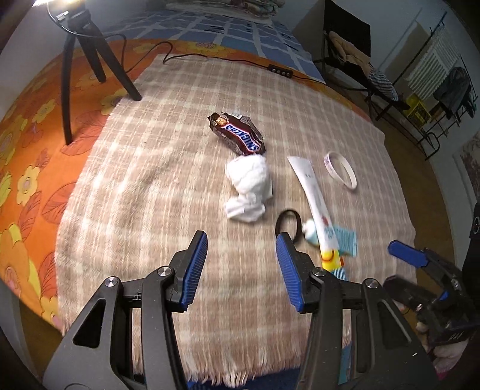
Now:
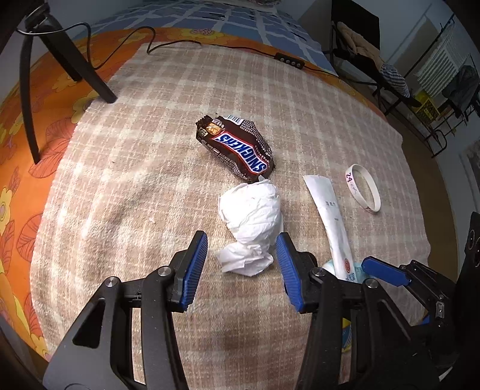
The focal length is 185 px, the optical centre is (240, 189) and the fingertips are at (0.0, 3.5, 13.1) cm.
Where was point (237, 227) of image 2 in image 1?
[239, 181]
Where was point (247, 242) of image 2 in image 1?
[246, 191]
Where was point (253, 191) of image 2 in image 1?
[250, 158]
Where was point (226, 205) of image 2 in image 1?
[231, 169]
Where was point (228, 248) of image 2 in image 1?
[232, 200]
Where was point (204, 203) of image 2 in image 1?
[215, 171]
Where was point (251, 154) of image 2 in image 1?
[248, 138]
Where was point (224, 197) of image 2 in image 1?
[229, 164]
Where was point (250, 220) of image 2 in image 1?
[247, 175]
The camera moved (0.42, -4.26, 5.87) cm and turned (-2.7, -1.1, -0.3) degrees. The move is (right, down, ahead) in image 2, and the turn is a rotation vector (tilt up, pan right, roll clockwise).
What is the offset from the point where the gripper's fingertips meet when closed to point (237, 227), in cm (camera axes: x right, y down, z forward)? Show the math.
Same point in image 1: (239, 181)
Lens distortion: small
Without the rotation = (239, 181) rotated by (2.7, 1.1, 0.3) degrees = (243, 172)
Disparity in y = 172 − 227 = -55 px
Pixels from centre = 172 − 189 = -17 px
Depth = (focal length × move down − pixels from centre × move ahead) ÷ disparity = (185 × (-4.26) − (-17) × 5.87) ÷ (-55) = (-788.1 − (-99.79)) ÷ (-55) = -688.31 ÷ (-55) = 12.5 cm
Right of the camera = (x − centre x) × depth ÷ focal length = (237 − 240) × 12.5 ÷ 185 = -0.2 cm
Down from the camera = (y − centre y) × depth ÷ focal length = (227 − 189) × 12.5 ÷ 185 = 2.6 cm
Offset = (right, down, depth) − fingertips = (-0.2, 2.6, 12.5) − (0.0, 3.5, 13.1) = (-0.2, -0.9, -0.6) cm
Between the fingers? maybe
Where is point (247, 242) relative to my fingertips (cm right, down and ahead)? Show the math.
Same point in image 1: (246, 191)
Lens distortion: small
Without the rotation = (246, 191) rotated by (2.7, 1.1, 0.3) degrees = (250, 182)
Disparity in y = 182 − 242 = -60 px
Pixels from centre = 182 − 189 = -7 px
Depth = (focal length × move down − pixels from centre × move ahead) ÷ disparity = (185 × (-4.26) − (-7) × 5.87) ÷ (-60) = (-788.1 − (-41.09)) ÷ (-60) = -747.01 ÷ (-60) = 12.5 cm
Right of the camera = (x − centre x) × depth ÷ focal length = (247 − 240) × 12.5 ÷ 185 = 0.5 cm
Down from the camera = (y − centre y) × depth ÷ focal length = (242 − 189) × 12.5 ÷ 185 = 3.6 cm
Offset = (right, down, depth) − fingertips = (0.5, 3.6, 12.5) − (0.0, 3.5, 13.1) = (0.5, 0.1, -0.6) cm
Between the fingers? yes
